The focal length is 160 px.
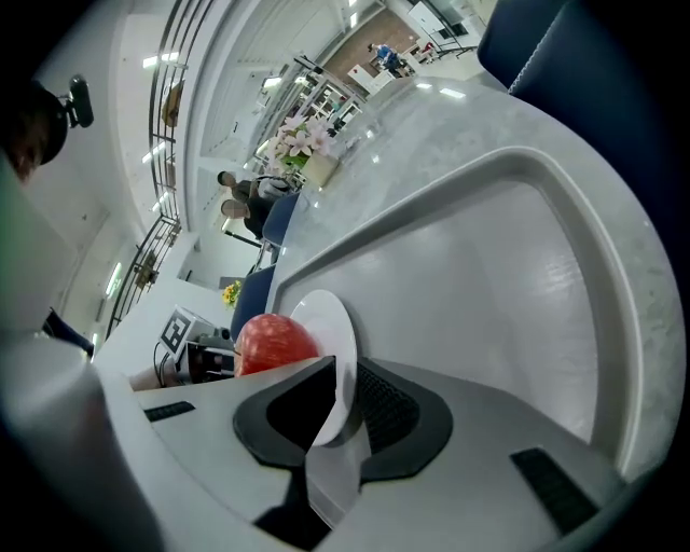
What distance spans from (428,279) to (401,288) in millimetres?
22

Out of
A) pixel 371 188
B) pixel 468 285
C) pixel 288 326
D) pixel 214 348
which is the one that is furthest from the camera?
pixel 371 188

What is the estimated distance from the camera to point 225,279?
3.872ft

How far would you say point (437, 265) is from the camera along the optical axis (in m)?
0.100

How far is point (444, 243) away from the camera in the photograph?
99 mm

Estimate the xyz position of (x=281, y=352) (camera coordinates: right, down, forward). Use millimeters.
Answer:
(-51, 58, 120)

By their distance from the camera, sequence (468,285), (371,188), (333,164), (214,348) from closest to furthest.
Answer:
(468,285)
(214,348)
(371,188)
(333,164)

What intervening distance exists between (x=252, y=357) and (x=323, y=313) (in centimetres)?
7.6

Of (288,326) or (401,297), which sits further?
(288,326)

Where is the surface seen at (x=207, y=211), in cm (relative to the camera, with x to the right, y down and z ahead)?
(-404.7, -197.8, 371.6)

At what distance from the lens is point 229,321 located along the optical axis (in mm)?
2323

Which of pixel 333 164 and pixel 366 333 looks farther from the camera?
pixel 333 164

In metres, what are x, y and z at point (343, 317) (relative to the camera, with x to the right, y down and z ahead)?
(-0.002, 0.035, 0.145)

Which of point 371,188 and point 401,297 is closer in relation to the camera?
point 401,297

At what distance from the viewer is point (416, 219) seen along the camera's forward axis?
4.75 inches

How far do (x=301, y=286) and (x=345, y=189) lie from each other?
0.205 meters

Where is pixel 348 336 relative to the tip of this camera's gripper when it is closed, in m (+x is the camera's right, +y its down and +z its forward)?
(0.009, -0.004, 0.027)

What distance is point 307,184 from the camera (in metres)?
0.665

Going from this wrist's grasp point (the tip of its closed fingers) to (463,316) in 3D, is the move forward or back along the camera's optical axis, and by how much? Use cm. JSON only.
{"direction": "back", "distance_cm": 2.8}

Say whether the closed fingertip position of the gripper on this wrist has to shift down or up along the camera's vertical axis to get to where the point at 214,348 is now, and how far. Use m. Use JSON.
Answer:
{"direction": "down", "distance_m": 0.038}

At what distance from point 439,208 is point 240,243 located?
6643mm

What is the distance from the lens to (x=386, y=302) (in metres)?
0.126

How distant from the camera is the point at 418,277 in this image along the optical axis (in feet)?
0.359

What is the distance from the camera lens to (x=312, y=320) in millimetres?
170

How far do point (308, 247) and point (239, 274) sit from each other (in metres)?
5.759

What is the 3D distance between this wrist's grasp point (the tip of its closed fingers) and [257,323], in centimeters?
7.6

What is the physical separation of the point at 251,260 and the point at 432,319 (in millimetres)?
6334
